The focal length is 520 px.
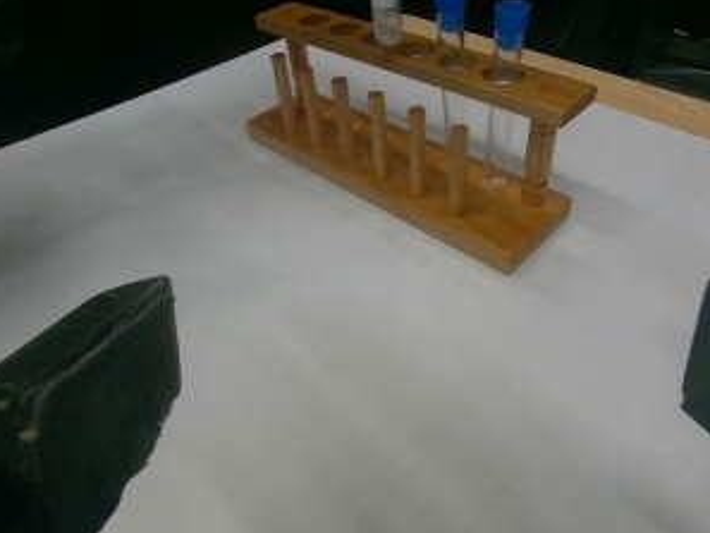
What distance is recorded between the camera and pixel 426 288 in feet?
0.936

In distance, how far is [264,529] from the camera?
20.2 centimetres

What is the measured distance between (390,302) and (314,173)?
13.7cm

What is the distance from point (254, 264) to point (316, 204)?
0.064 m

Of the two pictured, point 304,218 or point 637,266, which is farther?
point 304,218

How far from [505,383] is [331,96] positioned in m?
0.307

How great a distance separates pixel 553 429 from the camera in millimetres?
219

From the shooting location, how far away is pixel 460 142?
26.8 centimetres

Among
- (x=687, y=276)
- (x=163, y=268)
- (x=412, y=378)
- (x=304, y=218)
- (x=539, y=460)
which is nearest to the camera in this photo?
(x=539, y=460)

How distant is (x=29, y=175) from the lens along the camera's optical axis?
40.8 cm

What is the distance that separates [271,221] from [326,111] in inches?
4.61

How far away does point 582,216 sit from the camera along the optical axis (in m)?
0.315

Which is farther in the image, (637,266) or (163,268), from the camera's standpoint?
(163,268)

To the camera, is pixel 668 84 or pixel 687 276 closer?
pixel 687 276

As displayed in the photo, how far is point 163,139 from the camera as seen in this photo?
1.414 ft

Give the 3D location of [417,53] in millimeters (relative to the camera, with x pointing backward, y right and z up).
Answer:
(-316, 38, 130)

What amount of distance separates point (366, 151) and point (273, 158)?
0.250ft

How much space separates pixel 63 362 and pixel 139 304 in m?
0.016

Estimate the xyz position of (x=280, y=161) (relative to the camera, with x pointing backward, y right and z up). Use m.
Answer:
(-0.391, -0.055, 0.079)

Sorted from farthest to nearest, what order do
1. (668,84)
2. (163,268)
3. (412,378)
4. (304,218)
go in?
(668,84) → (304,218) → (163,268) → (412,378)

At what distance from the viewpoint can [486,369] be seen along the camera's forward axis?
244 mm

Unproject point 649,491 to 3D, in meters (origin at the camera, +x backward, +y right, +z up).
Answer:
(-0.197, 0.115, -0.088)

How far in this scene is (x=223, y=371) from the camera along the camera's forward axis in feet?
0.847
